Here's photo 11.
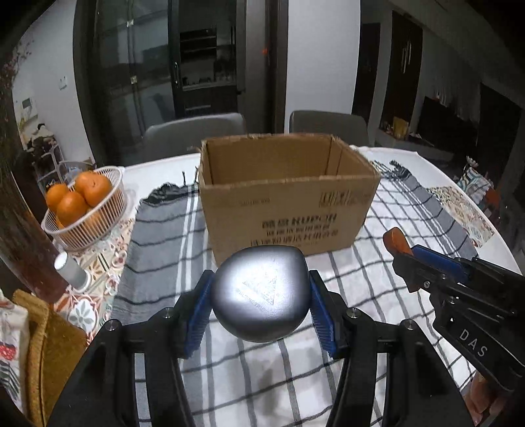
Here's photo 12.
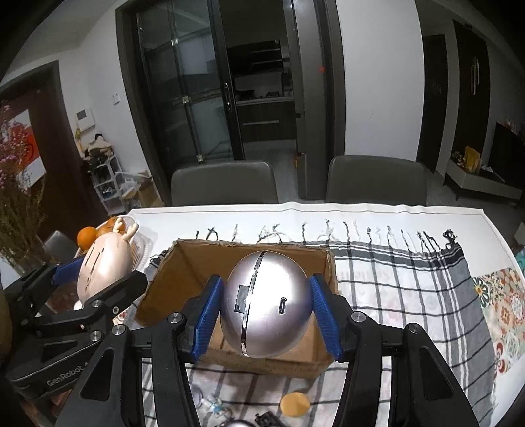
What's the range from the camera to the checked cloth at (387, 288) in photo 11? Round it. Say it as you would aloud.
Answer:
twenty-seven centimetres
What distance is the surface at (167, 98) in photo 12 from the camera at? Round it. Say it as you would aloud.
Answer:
one hundred nineteen centimetres
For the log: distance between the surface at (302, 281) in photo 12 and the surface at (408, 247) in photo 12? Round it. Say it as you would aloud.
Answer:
forty-five centimetres
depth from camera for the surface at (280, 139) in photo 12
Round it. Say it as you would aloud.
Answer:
three hundred eight centimetres
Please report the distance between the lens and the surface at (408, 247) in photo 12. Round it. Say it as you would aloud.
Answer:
forty-one centimetres
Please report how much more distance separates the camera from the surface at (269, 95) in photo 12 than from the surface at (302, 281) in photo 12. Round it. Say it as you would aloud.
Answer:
two hundred seventy-five centimetres
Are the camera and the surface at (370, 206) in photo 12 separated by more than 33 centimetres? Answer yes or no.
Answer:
yes
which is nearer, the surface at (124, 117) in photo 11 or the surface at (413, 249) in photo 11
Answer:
the surface at (413, 249) in photo 11
